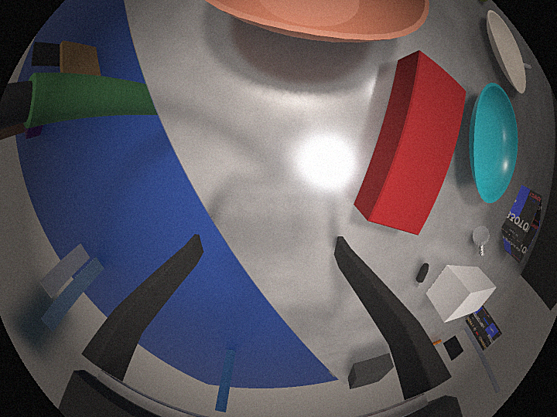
Roughly how far is the plug near (422, 274) from the block near (412, 145) in the actual scene in centimetres?
Answer: 14.5 centimeters
Farther one, the bolt near (480, 239) or the box near (369, 371)?
Answer: the box
dist point (95, 135) to the box near (369, 371) in centimetres?
Answer: 191.3 centimeters
Quick one: depth of point (309, 57) in centimetres?
Answer: 8.6 centimeters
If you measured from the camera, would the plug near (422, 274) or the block near (412, 145) be closer?
Answer: the block
I need the actual distance from point (186, 57) to the bolt near (480, 239), not the on-screen one. Report lengths in centimetres.
Answer: 32.6 centimeters
Looking at this photo, what's the depth of point (255, 195) in centimetres?
Answer: 12.4 centimeters
Estimate how far from the lens point (186, 57) is. Report lengths in centimetres.
Answer: 8.4 centimeters
